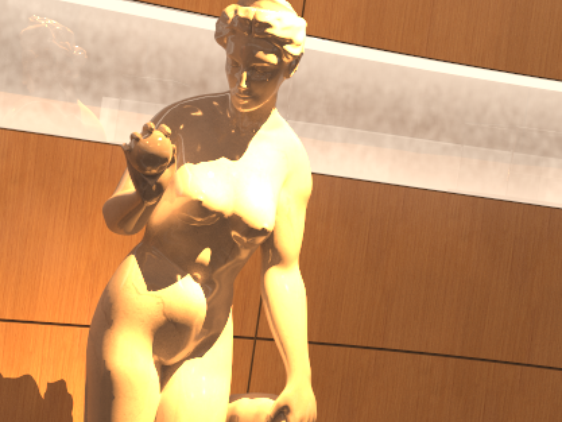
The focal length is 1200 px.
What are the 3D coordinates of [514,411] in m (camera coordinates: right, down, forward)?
(0.74, 0.65, 4.01)

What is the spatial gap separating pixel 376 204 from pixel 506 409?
815mm

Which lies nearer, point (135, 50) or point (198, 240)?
point (198, 240)

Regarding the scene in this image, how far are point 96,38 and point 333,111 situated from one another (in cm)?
81

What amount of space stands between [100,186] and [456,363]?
4.43ft

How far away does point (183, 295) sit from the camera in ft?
9.04

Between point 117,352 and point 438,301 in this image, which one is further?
point 438,301

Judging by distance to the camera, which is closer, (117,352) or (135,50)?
(117,352)

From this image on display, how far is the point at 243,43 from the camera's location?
2666 millimetres

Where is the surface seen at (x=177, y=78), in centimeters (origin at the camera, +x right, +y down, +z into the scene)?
(-29, -38, 339)

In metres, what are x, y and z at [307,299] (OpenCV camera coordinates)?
(0.08, 0.27, 3.70)

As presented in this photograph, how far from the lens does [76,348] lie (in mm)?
3302

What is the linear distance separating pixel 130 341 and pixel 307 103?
1.17m

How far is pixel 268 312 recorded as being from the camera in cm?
286

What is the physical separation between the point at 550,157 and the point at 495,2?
53 cm

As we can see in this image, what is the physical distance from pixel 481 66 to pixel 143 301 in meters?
1.63

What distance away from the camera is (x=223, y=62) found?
3.46 m

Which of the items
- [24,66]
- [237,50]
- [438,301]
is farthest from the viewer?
[438,301]

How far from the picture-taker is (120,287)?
2740 millimetres

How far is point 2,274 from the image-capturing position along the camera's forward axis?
3.16m

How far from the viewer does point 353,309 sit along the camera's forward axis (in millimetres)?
3774

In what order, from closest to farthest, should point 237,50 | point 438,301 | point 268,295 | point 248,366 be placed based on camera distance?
point 237,50, point 268,295, point 248,366, point 438,301

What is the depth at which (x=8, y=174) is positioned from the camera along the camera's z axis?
3.14 m
